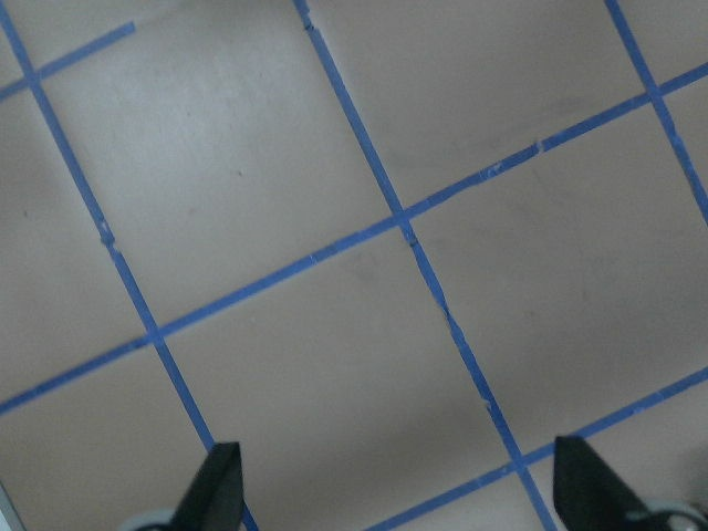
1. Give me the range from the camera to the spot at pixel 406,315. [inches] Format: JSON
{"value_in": 17.7}
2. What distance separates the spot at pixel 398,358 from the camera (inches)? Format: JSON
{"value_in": 17.7}
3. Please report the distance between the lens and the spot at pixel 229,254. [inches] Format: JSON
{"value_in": 17.7}
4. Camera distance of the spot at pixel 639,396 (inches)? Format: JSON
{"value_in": 17.6}
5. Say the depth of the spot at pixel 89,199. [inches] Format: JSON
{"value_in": 17.8}
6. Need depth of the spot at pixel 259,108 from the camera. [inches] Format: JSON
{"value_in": 17.5}
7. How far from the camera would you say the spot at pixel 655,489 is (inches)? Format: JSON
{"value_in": 17.7}
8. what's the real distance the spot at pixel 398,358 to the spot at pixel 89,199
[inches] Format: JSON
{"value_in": 12.1}
